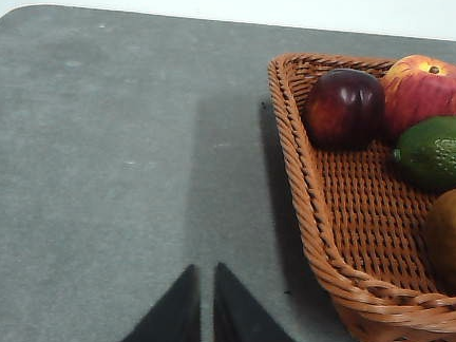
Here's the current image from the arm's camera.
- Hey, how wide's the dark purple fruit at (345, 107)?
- The breadth of the dark purple fruit at (345, 107) is about 6.2 centimetres.
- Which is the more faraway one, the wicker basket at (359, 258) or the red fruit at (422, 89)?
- Ranking the wicker basket at (359, 258) and the red fruit at (422, 89) by depth, the farther comes out as the red fruit.
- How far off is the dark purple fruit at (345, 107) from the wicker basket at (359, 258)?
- A straight line from the wicker basket at (359, 258) to the dark purple fruit at (345, 107) would be 12.5 centimetres long.
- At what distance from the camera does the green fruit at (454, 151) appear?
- In this image, the depth of the green fruit at (454, 151) is roughly 32.5 centimetres.
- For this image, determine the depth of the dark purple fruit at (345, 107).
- The dark purple fruit at (345, 107) is at a depth of 36.3 centimetres.
